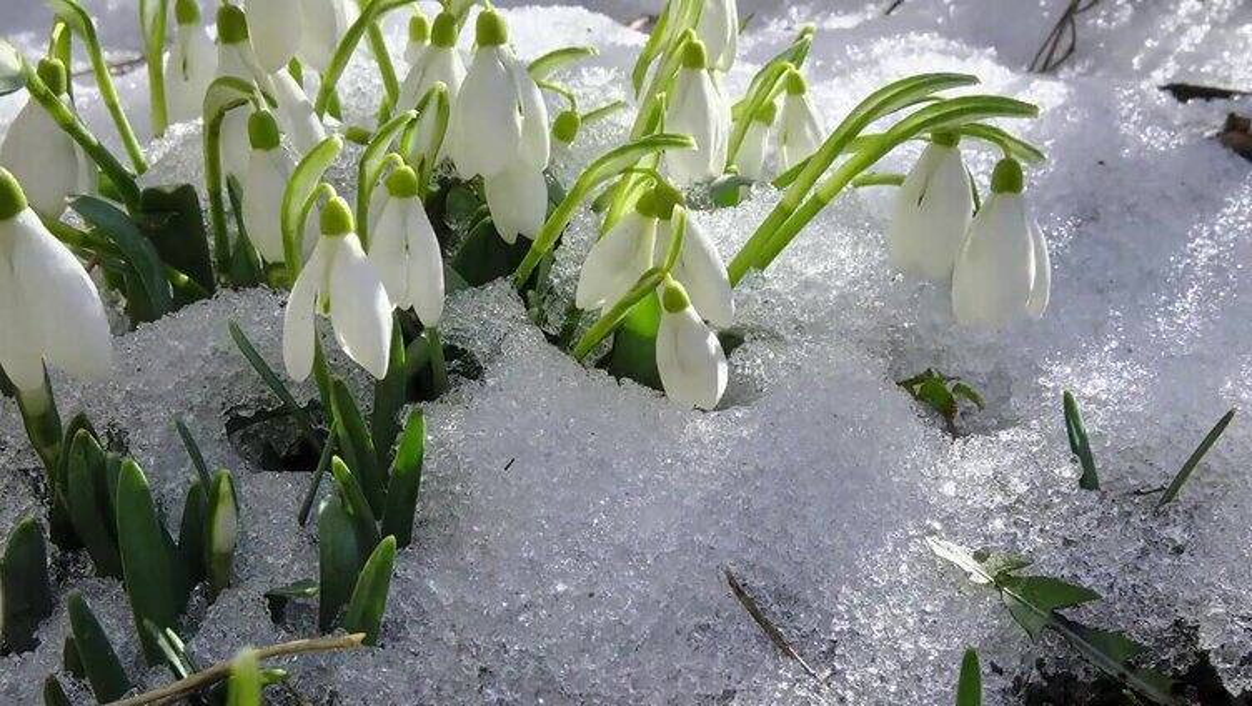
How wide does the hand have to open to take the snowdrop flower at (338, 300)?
1.4 centimeters
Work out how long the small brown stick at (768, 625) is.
2.1 centimeters
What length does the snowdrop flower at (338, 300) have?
2.5 centimeters
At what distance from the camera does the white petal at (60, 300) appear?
30.2 centimeters
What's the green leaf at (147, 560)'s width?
0.7 centimeters
